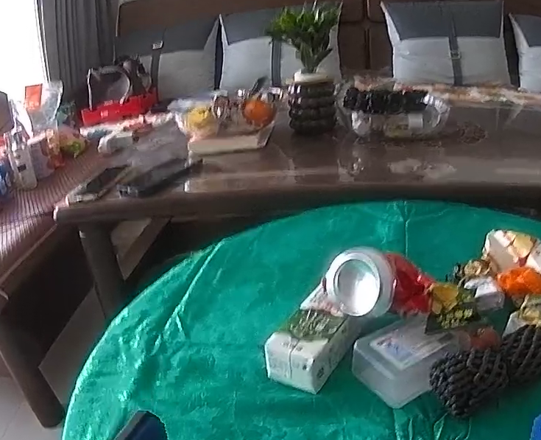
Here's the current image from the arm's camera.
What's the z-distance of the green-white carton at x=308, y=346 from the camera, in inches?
Approximately 13.7 in.

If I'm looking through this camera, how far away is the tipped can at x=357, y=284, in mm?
Approximately 368 mm.

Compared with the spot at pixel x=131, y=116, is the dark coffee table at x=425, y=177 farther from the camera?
No.

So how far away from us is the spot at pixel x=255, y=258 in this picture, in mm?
Approximately 569 mm.

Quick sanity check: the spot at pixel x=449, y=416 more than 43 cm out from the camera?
No.

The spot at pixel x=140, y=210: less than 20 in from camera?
No.

